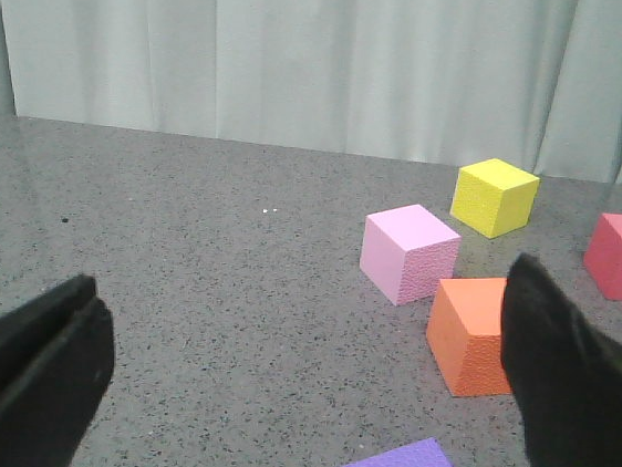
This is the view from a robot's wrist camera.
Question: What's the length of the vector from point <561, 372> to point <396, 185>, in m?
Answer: 0.61

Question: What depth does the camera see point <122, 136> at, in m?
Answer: 0.74

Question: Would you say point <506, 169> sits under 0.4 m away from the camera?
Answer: No

